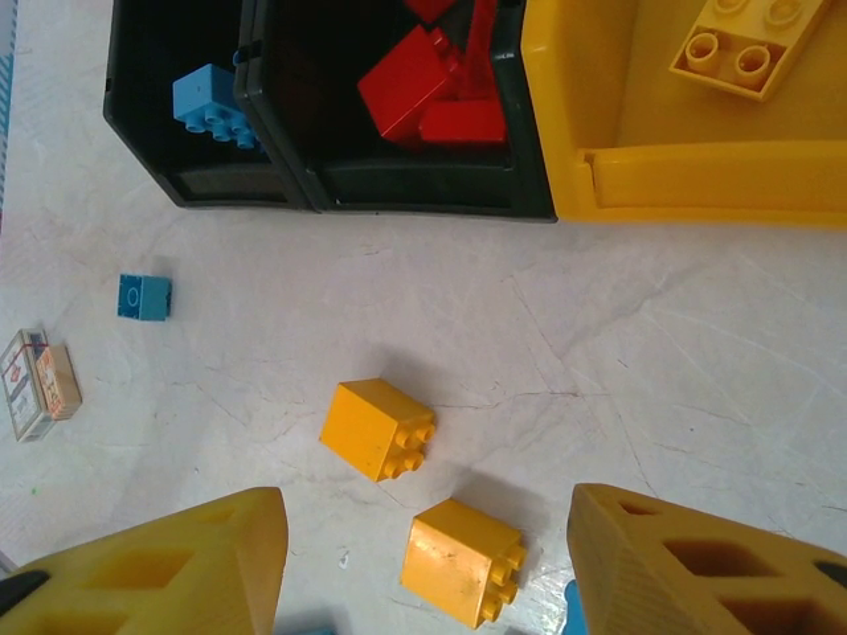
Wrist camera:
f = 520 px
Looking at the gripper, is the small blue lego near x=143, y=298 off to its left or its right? left
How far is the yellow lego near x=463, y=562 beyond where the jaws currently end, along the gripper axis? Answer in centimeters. 7.5 centimeters
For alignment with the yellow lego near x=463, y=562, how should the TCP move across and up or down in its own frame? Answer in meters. 0.017 meters right, 0.106 meters down
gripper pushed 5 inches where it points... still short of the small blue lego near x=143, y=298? yes
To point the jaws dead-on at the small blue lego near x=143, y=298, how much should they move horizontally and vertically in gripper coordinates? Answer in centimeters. 19.2 centimeters left, 7.3 centimeters down
